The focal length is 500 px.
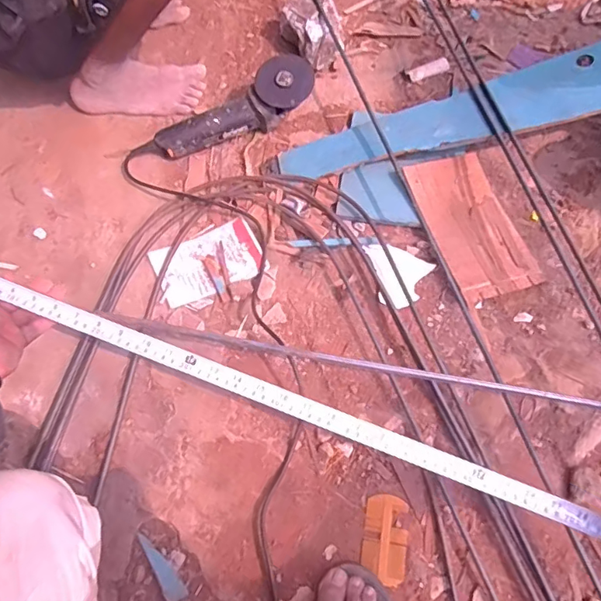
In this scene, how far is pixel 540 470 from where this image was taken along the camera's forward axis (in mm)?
630

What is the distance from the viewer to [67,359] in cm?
74.5

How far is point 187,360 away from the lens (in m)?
0.509

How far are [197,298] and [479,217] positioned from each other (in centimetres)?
46.2

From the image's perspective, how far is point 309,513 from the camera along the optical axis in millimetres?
652

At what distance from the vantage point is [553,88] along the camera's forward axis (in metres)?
0.771

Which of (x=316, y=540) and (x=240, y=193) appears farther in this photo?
(x=240, y=193)

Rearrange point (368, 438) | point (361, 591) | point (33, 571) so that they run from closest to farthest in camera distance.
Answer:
point (33, 571) < point (368, 438) < point (361, 591)

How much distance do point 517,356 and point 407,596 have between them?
35.1cm

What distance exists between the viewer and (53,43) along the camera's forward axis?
74.7 centimetres

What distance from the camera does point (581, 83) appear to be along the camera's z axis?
757 millimetres

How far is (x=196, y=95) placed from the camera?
0.954 meters

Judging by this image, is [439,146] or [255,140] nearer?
[439,146]

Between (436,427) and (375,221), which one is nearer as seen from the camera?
(436,427)

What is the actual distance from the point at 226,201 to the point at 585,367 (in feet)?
1.965

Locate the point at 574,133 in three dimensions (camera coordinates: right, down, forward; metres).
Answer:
(0.462, -0.283, 0.857)

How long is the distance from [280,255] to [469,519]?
465 millimetres

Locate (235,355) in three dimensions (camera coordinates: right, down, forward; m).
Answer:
(-0.097, 0.081, 0.747)

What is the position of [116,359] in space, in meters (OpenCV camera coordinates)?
(-0.270, 0.086, 0.737)

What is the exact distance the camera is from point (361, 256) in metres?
0.805

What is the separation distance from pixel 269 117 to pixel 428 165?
0.280 metres

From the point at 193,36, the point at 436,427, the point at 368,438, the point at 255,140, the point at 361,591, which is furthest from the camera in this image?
the point at 193,36

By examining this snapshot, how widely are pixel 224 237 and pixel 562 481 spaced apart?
59.9 cm
